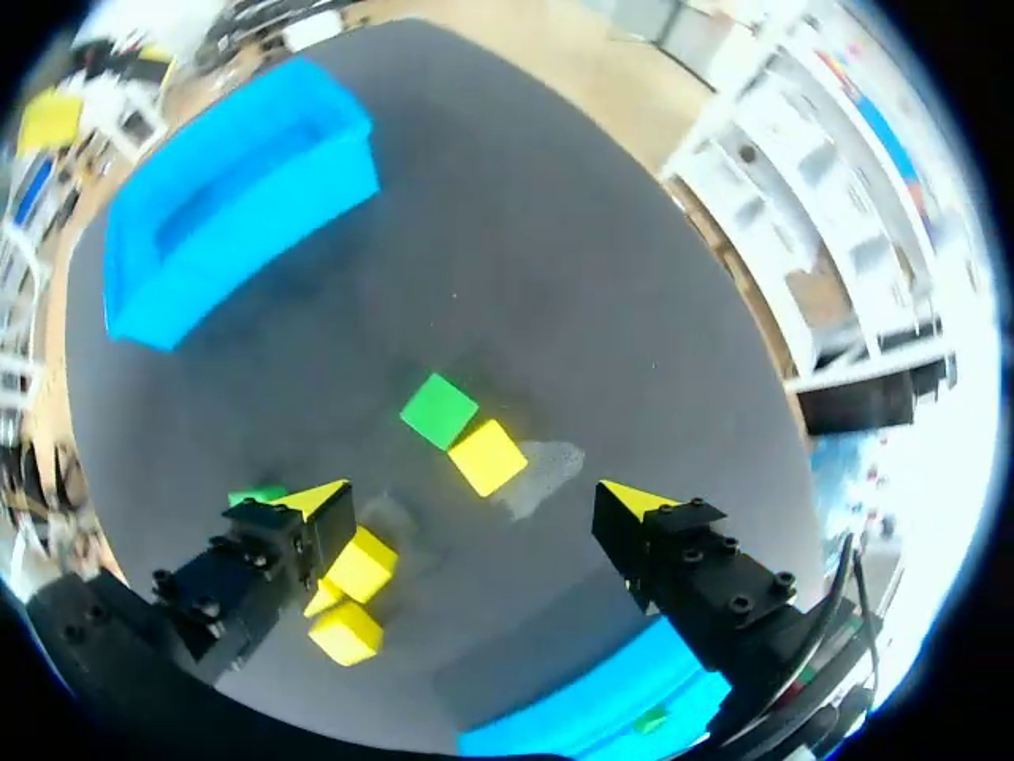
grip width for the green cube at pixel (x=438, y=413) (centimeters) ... 2.9
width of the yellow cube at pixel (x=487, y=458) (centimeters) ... 3.0
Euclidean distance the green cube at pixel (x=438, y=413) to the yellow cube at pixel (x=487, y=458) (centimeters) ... 3.4
